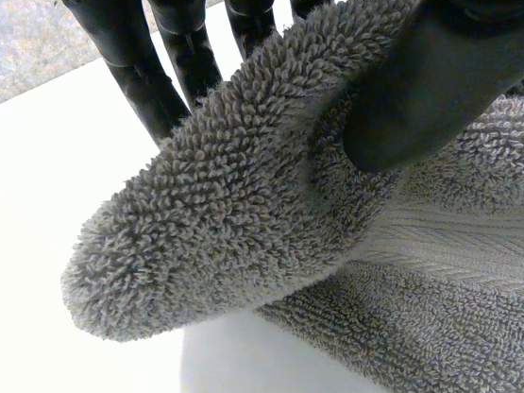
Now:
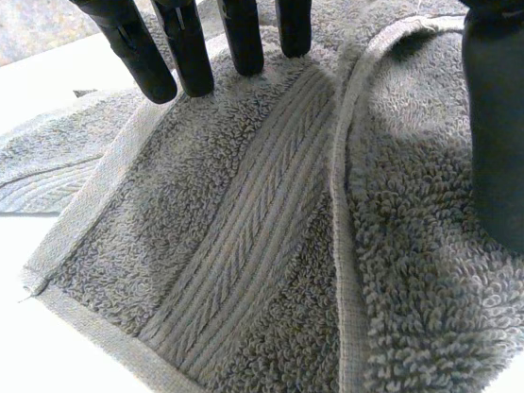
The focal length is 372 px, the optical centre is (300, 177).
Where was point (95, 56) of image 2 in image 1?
[32, 119]
